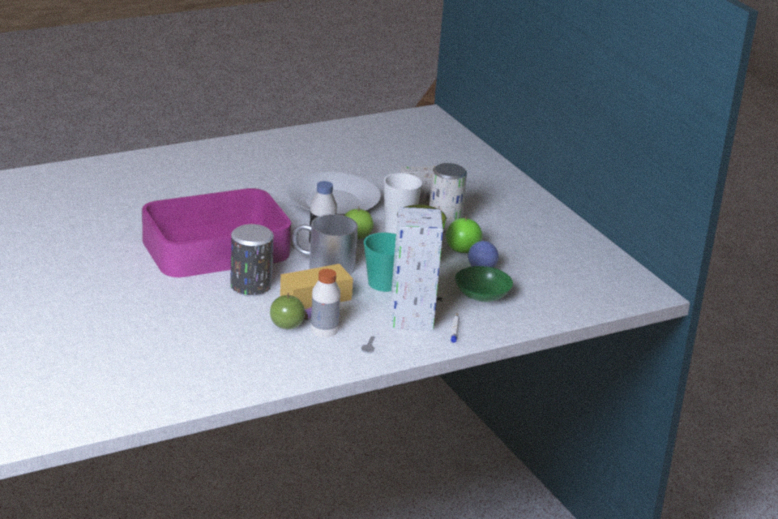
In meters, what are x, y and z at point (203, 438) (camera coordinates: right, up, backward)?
(-0.418, -0.401, -3.530)

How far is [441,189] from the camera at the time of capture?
9.849 ft

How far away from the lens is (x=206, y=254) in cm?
282.5

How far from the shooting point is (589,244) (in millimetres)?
3047

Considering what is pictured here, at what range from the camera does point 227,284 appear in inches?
110.96

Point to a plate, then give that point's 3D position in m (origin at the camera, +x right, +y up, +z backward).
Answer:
[344, 190], at (-0.089, 0.138, -3.165)

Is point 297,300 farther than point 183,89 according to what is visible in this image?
No

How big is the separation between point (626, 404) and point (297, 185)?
0.79 m

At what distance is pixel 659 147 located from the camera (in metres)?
2.88

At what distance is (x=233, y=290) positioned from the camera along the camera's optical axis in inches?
109.90

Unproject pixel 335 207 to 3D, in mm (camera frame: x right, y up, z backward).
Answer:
(-100, 97, -2905)

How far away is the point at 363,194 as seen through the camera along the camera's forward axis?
314.6 cm

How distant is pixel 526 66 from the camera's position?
10.593ft

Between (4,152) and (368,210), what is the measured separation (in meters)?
1.97

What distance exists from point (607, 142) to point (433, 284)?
0.55 meters

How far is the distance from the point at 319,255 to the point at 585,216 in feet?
1.96

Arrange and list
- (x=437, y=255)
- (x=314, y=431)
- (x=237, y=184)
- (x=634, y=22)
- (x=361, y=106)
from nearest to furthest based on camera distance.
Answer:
1. (x=437, y=255)
2. (x=634, y=22)
3. (x=237, y=184)
4. (x=314, y=431)
5. (x=361, y=106)
